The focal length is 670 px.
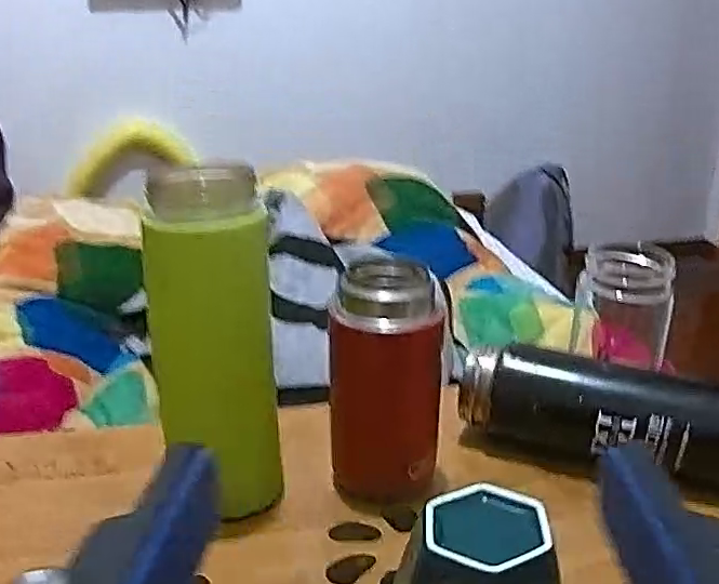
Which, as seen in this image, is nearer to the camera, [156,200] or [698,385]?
[156,200]

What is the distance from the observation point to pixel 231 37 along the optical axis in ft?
5.56

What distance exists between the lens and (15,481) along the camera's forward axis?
354mm

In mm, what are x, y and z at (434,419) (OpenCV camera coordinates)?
(39, 68, 350)

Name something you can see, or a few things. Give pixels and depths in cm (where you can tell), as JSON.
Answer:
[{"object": "many-coloured quilt", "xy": [34, 341], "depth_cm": 68.5}, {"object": "shorter red flask", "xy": [387, 384], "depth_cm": 32.8}, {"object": "clear glass jar", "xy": [625, 305]}, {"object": "black flask", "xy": [628, 433]}, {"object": "tall green bottle", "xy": [212, 346], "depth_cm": 30.6}]

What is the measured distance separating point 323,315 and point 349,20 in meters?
1.37

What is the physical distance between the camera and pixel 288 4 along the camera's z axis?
169.8 centimetres

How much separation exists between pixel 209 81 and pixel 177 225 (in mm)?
1578

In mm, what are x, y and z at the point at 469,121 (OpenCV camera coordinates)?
(339, -530, 2000)

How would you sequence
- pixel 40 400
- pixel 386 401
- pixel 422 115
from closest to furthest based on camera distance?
1. pixel 386 401
2. pixel 40 400
3. pixel 422 115

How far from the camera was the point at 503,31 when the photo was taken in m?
1.90

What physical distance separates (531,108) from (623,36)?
1.462 ft

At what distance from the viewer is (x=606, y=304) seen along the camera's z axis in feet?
1.32

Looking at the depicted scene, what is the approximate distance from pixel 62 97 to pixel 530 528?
1760 millimetres

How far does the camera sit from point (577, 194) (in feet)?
7.31

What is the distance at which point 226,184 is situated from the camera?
0.29 meters

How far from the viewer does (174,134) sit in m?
1.76

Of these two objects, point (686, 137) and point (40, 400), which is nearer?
point (40, 400)
